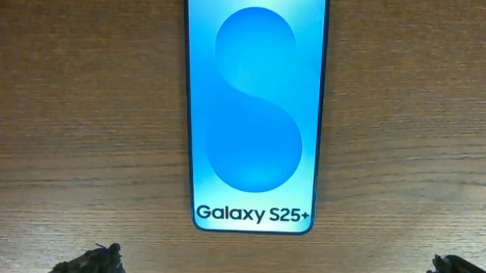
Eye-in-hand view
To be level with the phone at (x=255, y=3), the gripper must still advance 12.2cm.
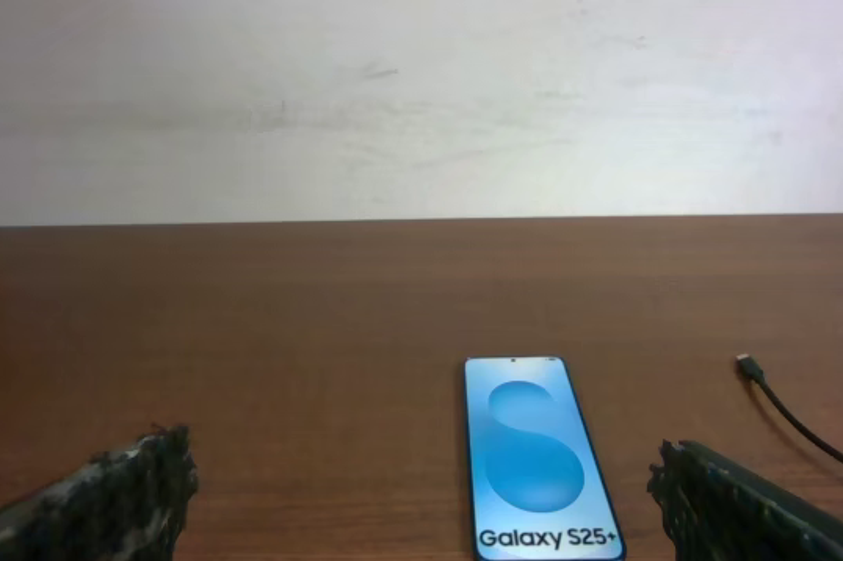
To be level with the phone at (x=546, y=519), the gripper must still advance 11.5cm.
